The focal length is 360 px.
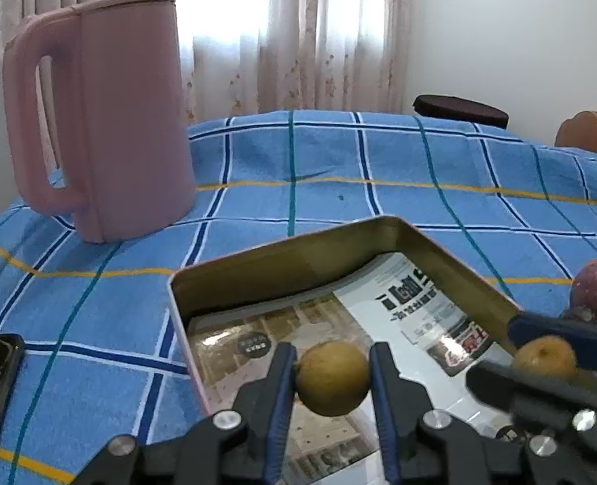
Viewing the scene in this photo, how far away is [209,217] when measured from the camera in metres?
0.32

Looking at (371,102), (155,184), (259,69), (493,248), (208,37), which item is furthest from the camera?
(371,102)

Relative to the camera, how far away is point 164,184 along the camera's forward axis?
0.30m

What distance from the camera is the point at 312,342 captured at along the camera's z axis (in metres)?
0.19

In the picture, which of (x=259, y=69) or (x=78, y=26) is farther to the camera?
(x=259, y=69)

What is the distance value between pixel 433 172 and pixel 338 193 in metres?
0.12

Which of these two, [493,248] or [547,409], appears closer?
[547,409]

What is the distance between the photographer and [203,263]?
0.18 metres

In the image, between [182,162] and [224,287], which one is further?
[182,162]

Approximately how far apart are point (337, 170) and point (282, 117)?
10.1 centimetres

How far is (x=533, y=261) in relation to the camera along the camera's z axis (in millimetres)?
255

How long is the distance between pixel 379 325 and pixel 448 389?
2.27 inches

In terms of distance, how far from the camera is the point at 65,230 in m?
0.31

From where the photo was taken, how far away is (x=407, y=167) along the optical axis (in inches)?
14.79

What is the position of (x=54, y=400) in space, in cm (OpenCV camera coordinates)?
(-14.1, 8.5, 15.0)

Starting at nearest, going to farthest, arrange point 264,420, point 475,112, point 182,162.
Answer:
1. point 264,420
2. point 182,162
3. point 475,112

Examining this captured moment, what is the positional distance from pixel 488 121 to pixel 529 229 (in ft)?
6.01

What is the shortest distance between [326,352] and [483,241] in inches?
9.34

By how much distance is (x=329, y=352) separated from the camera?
0.340 feet

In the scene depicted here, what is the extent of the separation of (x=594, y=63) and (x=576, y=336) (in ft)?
8.70

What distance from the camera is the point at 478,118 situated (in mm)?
1757

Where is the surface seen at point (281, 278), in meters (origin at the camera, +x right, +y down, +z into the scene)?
(-0.010, 0.022, 0.213)

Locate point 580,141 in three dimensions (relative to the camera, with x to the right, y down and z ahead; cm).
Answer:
(136.7, -53.6, 127.4)
